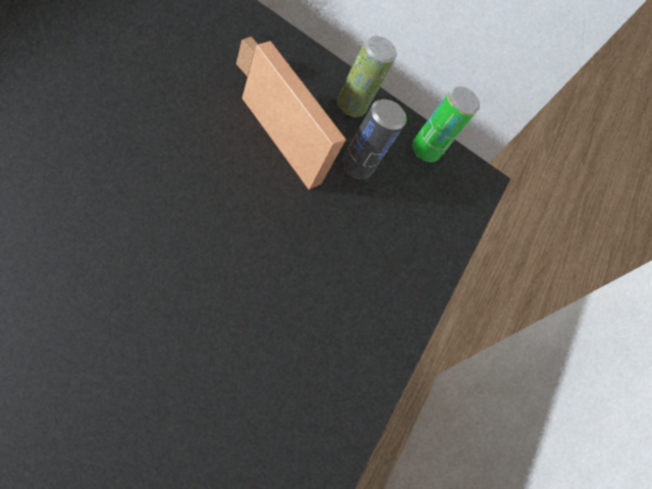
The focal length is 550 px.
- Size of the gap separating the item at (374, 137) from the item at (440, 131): 9 cm
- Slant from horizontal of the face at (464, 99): 0 deg
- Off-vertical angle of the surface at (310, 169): 0 deg
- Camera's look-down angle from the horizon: 57 deg
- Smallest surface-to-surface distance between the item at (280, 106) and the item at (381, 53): 12 cm
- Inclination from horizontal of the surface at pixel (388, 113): 0 deg
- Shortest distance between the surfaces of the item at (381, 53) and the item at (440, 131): 9 cm
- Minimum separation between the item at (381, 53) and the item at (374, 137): 7 cm
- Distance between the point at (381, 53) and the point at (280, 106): 17 cm
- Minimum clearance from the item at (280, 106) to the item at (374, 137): 5 cm
